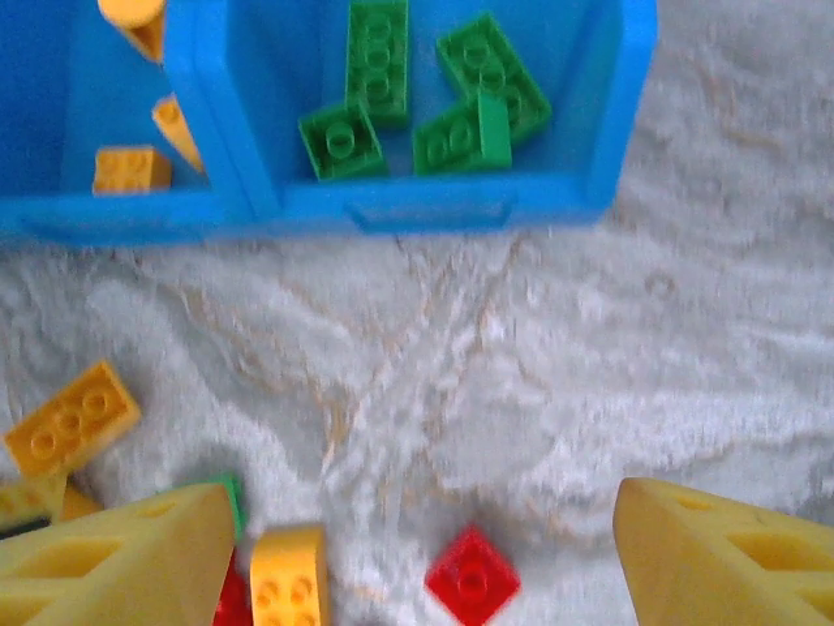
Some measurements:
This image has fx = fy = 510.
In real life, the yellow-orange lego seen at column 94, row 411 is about 66 mm long.
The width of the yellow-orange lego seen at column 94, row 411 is 35 mm.
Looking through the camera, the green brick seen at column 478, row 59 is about 260 mm away.
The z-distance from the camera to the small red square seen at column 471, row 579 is 227 mm.
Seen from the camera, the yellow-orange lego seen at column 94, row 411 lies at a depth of 253 mm.
